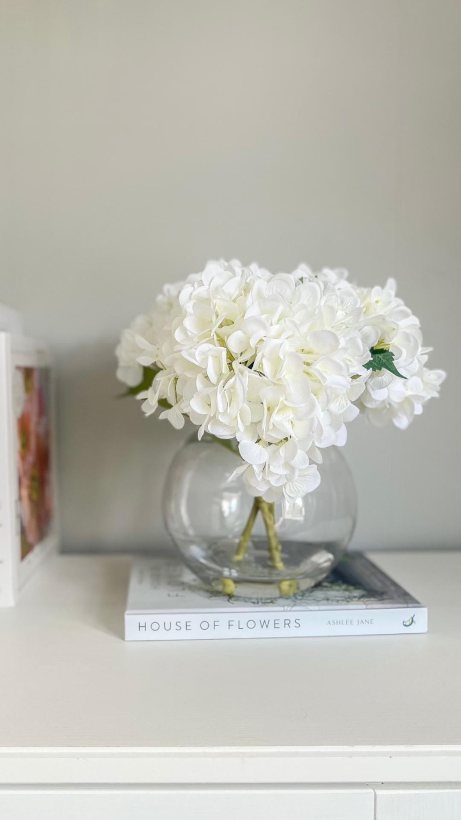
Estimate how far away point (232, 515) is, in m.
0.818
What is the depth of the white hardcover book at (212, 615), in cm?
73.7
